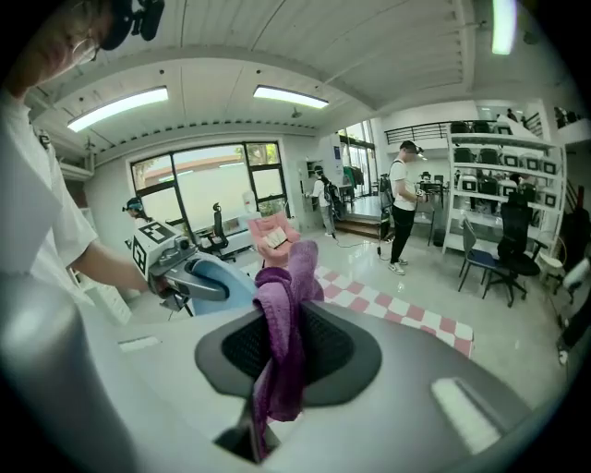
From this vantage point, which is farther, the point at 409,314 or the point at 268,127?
the point at 268,127

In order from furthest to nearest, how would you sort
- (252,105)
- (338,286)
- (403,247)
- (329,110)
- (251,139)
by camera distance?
(251,139) > (329,110) > (252,105) > (403,247) > (338,286)

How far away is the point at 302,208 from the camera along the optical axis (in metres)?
3.416

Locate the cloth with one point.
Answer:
(282, 342)

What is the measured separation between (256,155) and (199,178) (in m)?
1.488

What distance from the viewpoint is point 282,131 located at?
122.92 inches

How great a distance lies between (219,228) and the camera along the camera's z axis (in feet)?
8.105

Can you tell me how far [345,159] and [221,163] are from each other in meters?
4.286

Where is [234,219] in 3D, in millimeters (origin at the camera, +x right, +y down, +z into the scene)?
(-1422, -318, 3288)

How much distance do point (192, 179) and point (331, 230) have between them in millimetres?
3349

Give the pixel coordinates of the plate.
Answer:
(221, 281)

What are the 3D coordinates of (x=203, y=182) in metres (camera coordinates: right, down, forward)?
(-1.981, -1.121, 2.742)

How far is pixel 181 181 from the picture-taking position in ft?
8.111

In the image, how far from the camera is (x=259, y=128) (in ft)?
9.274

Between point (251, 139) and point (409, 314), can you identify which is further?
point (251, 139)

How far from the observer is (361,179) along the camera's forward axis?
4.647 meters

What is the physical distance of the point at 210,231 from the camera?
9.683 feet

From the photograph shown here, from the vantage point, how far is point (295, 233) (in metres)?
2.054

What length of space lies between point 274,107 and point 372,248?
131.21 inches
